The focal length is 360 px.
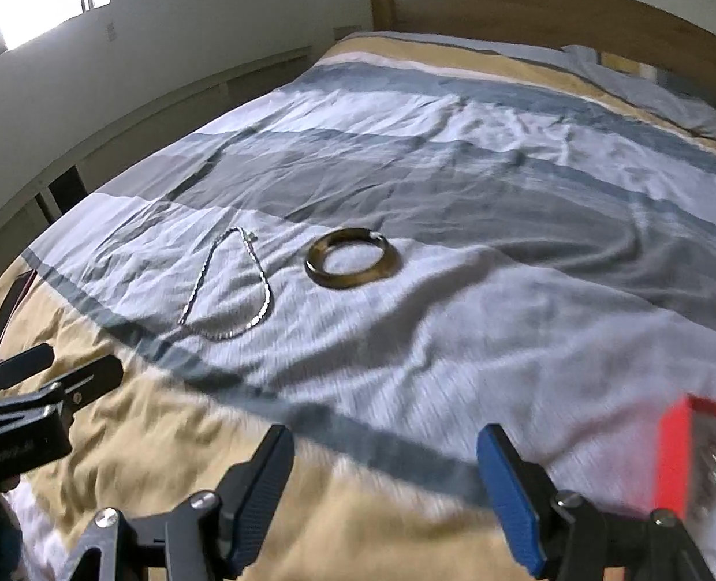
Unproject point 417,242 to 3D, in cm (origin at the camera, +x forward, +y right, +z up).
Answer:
(31.3, 5.2, 4.4)

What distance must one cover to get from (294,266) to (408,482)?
206 mm

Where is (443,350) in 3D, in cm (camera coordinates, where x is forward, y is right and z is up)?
(22.7, 5.6, -3.9)

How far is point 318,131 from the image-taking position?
1.897ft

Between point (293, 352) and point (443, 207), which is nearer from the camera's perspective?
point (293, 352)

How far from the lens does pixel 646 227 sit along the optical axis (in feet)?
1.032

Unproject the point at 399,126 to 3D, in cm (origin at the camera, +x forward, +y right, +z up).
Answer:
(56.7, 6.7, 28.8)

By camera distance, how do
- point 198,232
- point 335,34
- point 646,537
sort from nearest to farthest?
1. point 646,537
2. point 198,232
3. point 335,34

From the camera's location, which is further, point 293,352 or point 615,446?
point 293,352

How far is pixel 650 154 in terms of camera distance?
0.503 meters

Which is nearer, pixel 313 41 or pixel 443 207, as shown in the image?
pixel 443 207

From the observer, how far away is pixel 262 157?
1.700ft

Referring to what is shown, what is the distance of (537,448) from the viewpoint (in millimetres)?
168

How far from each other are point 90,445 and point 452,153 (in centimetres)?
52.7

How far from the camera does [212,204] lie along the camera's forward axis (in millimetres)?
427

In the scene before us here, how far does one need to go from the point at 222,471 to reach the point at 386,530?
0.336 feet

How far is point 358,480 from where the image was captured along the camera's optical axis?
6.78 inches

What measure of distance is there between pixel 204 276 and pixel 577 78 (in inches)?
51.13

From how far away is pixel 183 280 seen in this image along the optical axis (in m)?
0.318

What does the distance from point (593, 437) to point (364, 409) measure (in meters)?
0.145

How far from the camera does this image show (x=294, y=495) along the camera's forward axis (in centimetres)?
17.0

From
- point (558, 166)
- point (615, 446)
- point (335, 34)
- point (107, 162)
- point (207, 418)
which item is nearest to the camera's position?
point (615, 446)

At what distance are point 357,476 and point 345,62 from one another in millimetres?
1316
